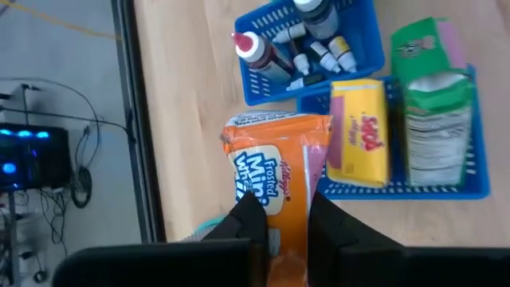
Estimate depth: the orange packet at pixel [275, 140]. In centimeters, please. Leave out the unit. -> 8.6
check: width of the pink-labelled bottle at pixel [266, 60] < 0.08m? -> Yes.
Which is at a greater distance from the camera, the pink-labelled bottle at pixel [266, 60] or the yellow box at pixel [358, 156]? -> pink-labelled bottle
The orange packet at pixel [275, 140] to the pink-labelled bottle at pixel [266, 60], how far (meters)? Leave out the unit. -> 0.209
